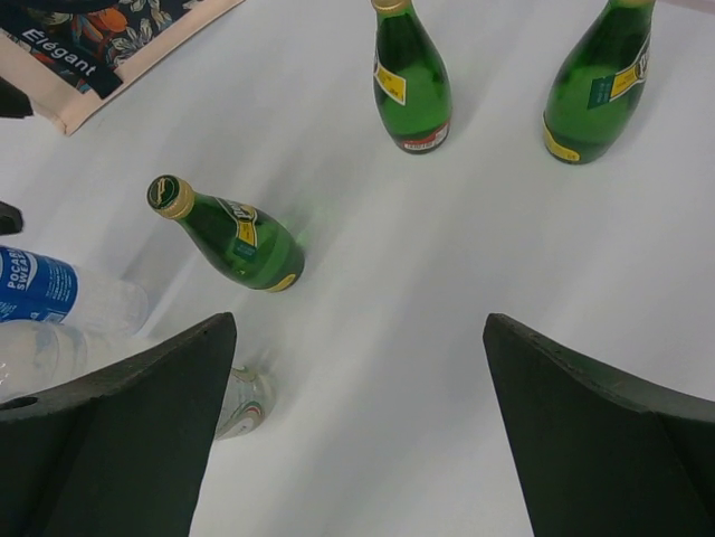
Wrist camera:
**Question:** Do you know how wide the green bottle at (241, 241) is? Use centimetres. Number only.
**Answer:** 5.1

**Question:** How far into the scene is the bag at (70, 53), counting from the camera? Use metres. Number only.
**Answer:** 0.531

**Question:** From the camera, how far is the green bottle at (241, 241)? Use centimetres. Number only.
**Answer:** 34.7

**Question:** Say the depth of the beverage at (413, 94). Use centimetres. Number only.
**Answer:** 36.0

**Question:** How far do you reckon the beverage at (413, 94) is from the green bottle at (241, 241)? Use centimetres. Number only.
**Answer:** 18.5

